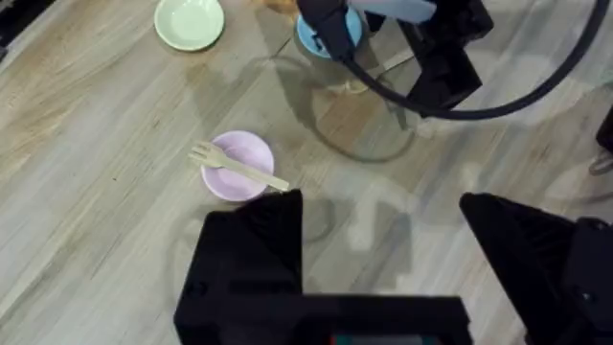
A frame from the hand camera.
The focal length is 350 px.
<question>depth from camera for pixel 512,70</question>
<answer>444 millimeters.</answer>
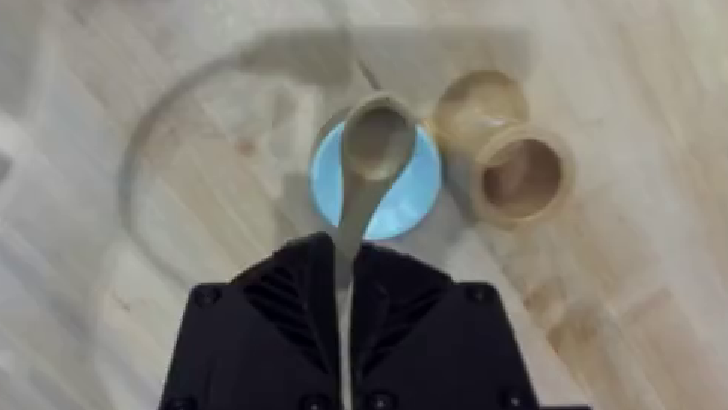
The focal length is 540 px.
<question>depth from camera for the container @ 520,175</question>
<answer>318 millimeters.</answer>
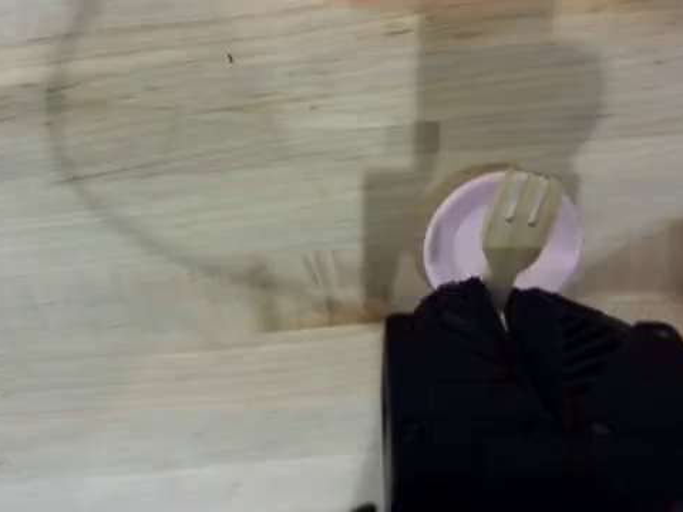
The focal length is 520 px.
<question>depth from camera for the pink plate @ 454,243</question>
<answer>260 millimeters.</answer>
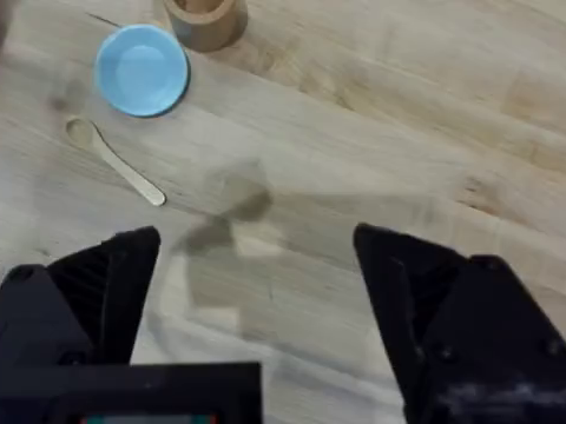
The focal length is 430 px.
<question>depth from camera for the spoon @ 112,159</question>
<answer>370 millimeters.</answer>
